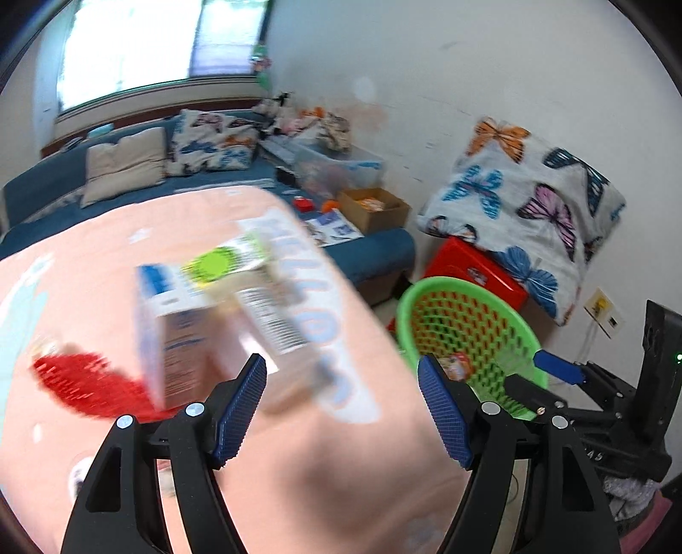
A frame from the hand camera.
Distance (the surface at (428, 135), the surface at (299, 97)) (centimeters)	111.5
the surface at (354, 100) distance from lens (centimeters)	114.9
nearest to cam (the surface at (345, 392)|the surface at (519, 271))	surface at (345, 392)
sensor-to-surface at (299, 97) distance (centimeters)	147.3
